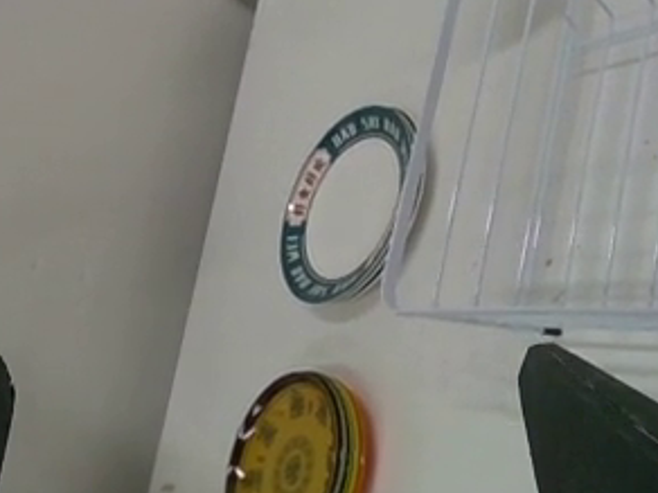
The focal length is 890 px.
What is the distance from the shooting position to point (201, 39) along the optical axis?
120.3 centimetres

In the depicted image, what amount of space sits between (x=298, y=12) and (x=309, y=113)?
165mm

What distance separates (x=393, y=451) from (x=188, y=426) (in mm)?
334

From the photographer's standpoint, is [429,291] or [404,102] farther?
[404,102]

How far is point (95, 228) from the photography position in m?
1.064

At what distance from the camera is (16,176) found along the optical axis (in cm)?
101.7

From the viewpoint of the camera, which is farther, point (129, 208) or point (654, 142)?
point (129, 208)

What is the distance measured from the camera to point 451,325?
64.7 centimetres

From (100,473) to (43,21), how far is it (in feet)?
1.789

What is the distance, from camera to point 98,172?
42.45 inches

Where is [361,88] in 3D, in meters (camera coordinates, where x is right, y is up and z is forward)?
(0.030, 0.151, 0.855)

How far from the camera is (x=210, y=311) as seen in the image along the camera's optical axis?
38.16 inches

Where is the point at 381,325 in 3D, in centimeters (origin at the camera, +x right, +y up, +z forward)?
(4.1, -6.3, 71.2)

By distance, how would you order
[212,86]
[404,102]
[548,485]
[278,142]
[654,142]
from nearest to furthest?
[548,485], [654,142], [404,102], [278,142], [212,86]

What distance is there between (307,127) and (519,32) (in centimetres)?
29.0

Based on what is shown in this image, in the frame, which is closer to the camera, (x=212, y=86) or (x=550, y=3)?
(x=550, y=3)

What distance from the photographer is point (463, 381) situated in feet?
2.028

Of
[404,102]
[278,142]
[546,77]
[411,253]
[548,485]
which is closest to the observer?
[548,485]

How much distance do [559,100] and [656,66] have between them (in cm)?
7.6

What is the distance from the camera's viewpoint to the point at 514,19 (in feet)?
2.287

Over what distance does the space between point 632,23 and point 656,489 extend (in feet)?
1.821

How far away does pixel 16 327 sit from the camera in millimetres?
989

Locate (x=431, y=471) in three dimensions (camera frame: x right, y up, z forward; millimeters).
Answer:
(70, -155, 615)
